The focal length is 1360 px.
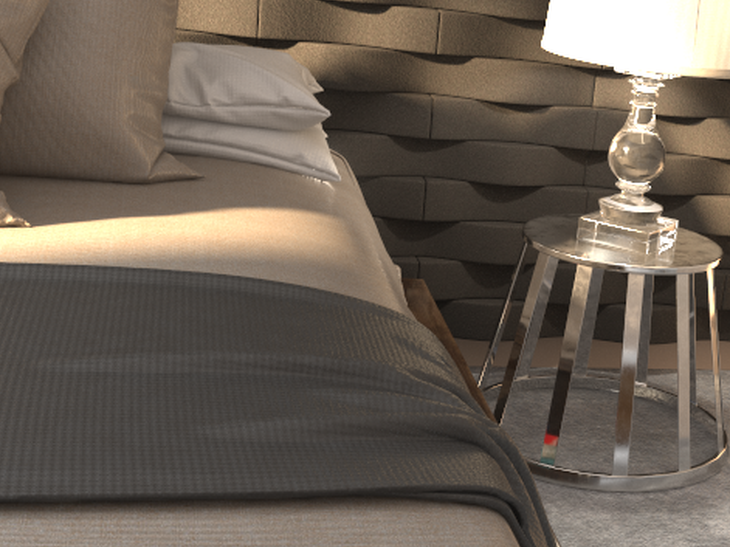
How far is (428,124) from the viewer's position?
3232 mm

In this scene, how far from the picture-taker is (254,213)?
2380mm

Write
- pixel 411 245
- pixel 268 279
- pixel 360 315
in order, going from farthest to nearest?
pixel 411 245, pixel 268 279, pixel 360 315

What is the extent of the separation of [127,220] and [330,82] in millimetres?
1048

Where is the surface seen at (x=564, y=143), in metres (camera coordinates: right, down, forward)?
(0.48, -0.32, 3.29)

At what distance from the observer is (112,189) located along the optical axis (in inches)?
95.4

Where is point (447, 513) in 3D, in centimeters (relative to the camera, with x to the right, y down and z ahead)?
(8, 25, 142)

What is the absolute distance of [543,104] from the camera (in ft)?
10.7

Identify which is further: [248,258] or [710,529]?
[710,529]

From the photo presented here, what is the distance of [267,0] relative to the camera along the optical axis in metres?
3.11

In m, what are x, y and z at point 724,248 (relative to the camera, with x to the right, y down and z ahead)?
(0.92, -0.07, 3.45)

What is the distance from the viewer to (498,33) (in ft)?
10.6

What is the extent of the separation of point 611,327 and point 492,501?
81.5 inches

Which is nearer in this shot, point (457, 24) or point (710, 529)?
point (710, 529)

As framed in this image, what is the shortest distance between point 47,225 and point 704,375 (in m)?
1.96

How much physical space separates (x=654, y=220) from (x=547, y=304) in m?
0.58

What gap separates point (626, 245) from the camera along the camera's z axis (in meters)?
2.88

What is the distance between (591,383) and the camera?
11.1 ft

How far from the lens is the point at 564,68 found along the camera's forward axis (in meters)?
3.25

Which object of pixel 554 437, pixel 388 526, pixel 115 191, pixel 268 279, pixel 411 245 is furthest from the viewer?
pixel 411 245

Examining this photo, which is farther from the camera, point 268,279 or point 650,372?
point 650,372

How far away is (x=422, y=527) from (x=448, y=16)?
6.48 feet

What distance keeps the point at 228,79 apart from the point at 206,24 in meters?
0.44
